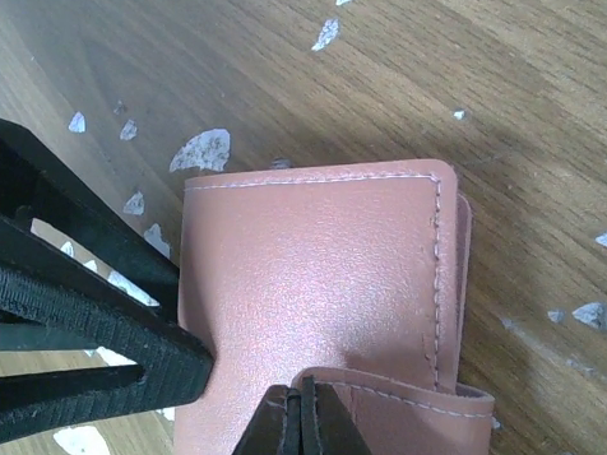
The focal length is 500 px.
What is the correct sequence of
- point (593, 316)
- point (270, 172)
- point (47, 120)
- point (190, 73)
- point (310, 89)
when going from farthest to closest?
point (47, 120) → point (190, 73) → point (310, 89) → point (270, 172) → point (593, 316)

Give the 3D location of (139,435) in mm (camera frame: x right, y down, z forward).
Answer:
(-55, 70, 165)

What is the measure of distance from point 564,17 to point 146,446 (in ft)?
0.551

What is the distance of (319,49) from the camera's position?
133mm

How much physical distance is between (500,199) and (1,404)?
11.9 centimetres

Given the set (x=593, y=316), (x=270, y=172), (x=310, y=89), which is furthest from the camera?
(x=310, y=89)

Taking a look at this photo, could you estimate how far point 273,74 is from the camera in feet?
0.465

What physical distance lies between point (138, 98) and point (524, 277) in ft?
0.458

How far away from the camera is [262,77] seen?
0.473ft

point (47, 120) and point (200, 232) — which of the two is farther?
point (47, 120)

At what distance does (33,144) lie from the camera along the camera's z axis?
0.451 feet

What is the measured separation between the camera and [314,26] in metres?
0.135

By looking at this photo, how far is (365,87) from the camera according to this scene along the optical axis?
0.409 feet

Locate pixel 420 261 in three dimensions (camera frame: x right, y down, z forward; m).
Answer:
(0.022, 0.006, 0.093)

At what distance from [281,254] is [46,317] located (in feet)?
0.164

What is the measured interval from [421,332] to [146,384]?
6.6cm

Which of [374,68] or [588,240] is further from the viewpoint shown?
[374,68]

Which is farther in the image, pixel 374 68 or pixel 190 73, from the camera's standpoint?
pixel 190 73

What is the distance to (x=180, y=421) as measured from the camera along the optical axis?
0.420 ft

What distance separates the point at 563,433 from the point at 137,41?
17.4 cm

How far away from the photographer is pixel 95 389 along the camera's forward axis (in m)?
0.115

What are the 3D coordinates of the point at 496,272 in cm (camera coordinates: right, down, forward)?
(4.0, 0.9, 10.4)

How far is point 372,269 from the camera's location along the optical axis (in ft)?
0.322
